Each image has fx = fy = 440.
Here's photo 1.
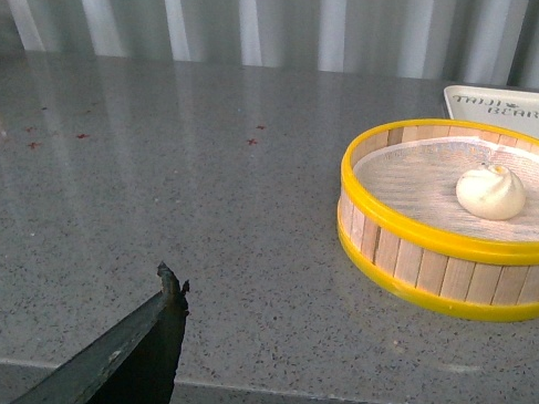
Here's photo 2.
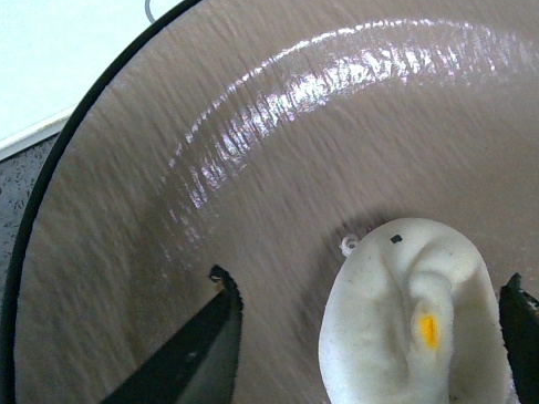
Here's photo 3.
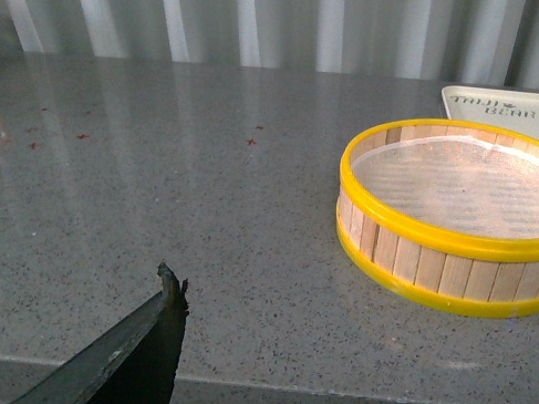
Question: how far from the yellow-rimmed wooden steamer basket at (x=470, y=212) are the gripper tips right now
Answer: 312 mm

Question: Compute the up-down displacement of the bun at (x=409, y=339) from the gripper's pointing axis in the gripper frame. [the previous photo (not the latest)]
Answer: 8 mm down

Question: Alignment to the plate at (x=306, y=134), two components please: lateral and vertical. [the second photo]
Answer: 15 mm left, 17 mm up

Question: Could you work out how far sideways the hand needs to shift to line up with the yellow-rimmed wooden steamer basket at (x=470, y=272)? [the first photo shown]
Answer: 90 mm right

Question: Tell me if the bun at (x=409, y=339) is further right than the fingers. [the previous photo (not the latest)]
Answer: Yes

